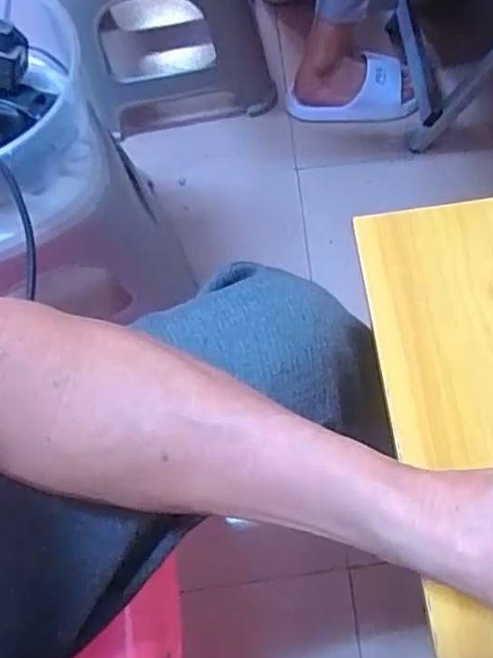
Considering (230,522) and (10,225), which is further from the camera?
(230,522)

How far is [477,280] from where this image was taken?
0.363 metres

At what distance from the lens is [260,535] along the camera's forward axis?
81.0 cm

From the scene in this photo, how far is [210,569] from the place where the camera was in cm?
81.1

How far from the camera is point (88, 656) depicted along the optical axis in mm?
494

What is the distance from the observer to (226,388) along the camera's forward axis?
311 millimetres

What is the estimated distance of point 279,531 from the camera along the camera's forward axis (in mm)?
806

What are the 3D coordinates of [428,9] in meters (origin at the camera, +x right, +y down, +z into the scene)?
(0.287, -0.500, 0.968)

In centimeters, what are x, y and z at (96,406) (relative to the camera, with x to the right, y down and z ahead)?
(-6.6, 3.6, 30.9)

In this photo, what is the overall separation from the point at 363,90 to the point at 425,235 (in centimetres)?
71.3

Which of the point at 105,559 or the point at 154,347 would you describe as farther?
the point at 105,559

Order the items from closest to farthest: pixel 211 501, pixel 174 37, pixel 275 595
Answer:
pixel 211 501 → pixel 275 595 → pixel 174 37

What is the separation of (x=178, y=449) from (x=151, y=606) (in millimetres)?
278

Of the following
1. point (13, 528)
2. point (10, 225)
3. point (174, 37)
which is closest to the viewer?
point (13, 528)

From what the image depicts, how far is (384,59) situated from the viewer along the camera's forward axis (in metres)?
0.989

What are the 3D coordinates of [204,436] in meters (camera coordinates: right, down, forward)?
(-0.017, 0.049, 0.297)

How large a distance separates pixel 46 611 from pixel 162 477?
0.592 feet

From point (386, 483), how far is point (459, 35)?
0.923 meters

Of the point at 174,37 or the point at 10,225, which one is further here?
the point at 174,37

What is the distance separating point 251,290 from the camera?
0.365 metres

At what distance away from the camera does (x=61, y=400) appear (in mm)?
314

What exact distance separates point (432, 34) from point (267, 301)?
0.837 meters

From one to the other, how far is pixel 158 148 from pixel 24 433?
80.9 cm
